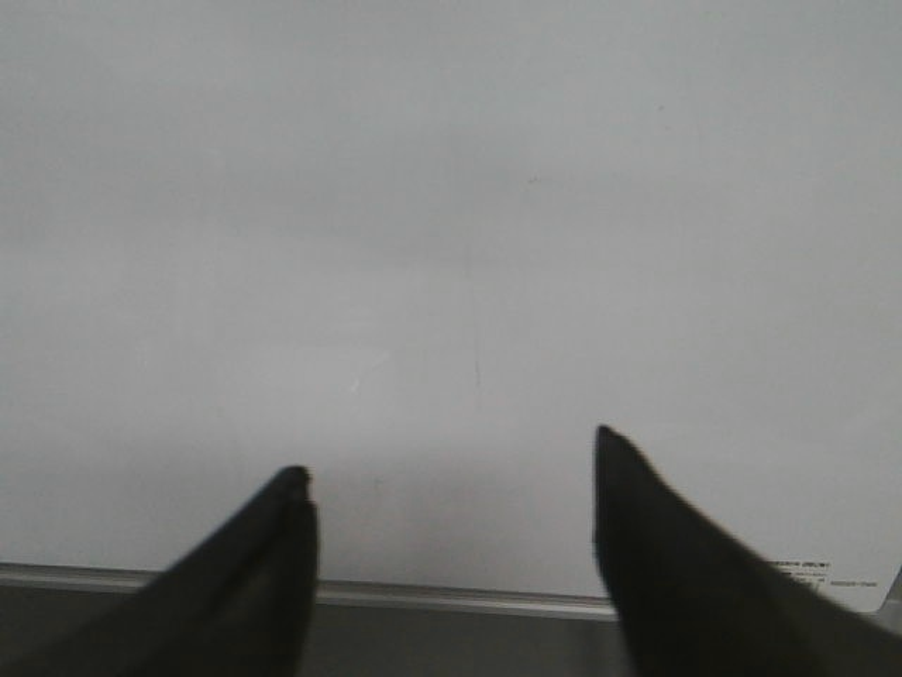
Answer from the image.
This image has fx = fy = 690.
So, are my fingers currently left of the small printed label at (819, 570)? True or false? true
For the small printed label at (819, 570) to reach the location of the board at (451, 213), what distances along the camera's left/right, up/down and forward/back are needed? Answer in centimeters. left by 20, up by 18 and back by 9
